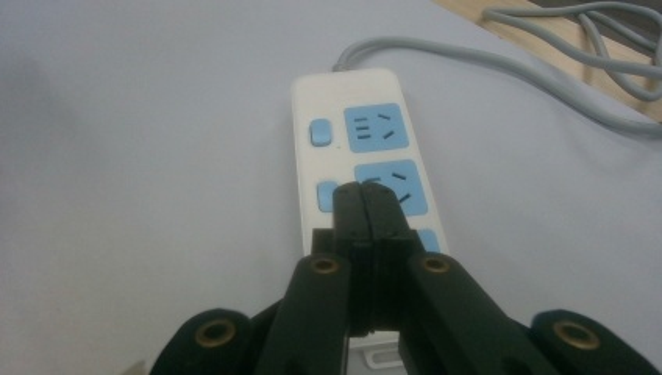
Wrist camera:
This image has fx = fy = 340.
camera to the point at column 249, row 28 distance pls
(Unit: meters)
0.295 meters.

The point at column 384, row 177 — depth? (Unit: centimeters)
18.5 centimeters.

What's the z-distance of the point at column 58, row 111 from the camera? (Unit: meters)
0.252 meters.

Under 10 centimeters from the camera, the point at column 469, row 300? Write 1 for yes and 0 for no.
1

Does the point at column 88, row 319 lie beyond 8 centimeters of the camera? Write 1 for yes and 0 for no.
1

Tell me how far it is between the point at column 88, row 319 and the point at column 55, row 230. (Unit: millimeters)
64 millimeters.

